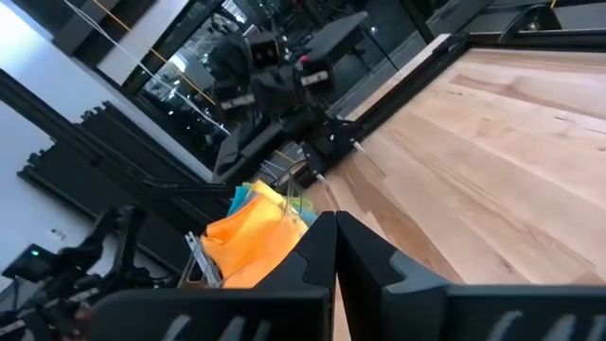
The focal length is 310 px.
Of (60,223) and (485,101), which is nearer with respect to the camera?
(485,101)

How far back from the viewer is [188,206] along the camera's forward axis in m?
0.68

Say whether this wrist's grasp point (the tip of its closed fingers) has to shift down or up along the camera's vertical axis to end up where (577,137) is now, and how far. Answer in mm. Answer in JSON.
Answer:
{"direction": "up", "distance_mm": 56}

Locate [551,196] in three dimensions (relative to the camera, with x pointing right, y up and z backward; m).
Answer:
(0.246, -0.025, -0.309)

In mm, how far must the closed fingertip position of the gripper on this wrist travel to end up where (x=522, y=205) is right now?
306

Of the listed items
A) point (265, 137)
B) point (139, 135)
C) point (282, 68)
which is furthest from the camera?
point (139, 135)

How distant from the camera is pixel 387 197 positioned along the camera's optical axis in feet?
1.59

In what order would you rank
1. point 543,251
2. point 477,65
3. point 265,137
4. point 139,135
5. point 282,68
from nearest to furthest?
point 543,251
point 282,68
point 477,65
point 265,137
point 139,135

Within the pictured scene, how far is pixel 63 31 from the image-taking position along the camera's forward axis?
2829 millimetres

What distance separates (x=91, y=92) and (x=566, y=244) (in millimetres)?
3601

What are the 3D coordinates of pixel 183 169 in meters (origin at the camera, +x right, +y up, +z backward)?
(-1.284, 0.026, -3.135)

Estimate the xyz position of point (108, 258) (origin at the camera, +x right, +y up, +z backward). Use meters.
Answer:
(-0.459, -0.198, -0.697)

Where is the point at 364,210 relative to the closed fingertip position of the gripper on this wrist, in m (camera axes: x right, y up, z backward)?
(0.080, -0.046, -0.395)

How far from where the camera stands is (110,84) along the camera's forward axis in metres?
3.06

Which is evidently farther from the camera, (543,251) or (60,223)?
(60,223)

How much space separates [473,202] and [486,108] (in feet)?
0.61

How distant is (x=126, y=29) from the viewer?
290.9 cm

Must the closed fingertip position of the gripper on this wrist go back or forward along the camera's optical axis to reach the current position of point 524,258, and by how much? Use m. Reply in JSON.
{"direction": "forward", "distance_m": 0.178}

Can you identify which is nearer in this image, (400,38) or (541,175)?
(541,175)

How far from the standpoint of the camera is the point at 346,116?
833 millimetres

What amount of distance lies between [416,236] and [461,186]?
0.292 ft

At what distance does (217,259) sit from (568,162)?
51.2 cm

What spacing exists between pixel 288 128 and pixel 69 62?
3257mm

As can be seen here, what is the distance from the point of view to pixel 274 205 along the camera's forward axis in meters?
0.50

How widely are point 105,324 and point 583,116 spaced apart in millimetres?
468

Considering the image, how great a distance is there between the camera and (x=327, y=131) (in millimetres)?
688

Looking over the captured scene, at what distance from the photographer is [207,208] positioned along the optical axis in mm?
689
